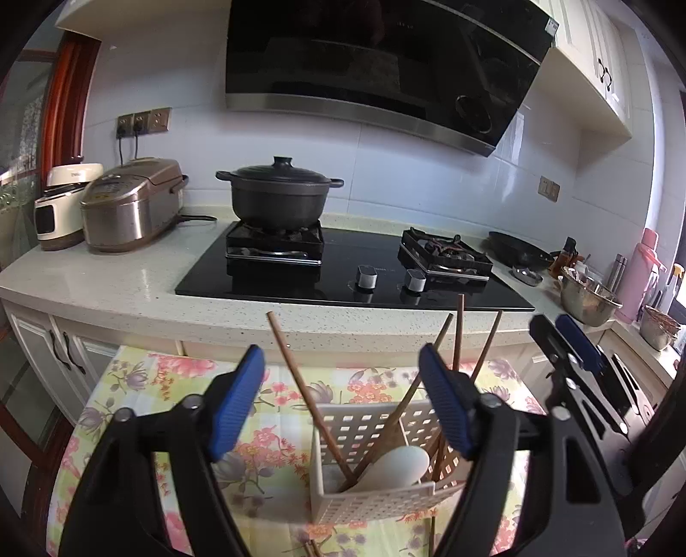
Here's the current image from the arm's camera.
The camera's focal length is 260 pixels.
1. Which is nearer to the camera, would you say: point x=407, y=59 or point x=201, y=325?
Point x=201, y=325 is the nearer one.
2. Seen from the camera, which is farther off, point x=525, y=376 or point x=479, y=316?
Point x=525, y=376 is farther.
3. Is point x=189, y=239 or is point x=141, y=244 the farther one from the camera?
Point x=189, y=239 is further away.
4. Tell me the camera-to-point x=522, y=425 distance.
67 mm from the camera.
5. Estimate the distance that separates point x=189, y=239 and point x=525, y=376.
Somewhere around 1026 mm.
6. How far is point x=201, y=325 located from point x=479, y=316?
I get 502 mm.
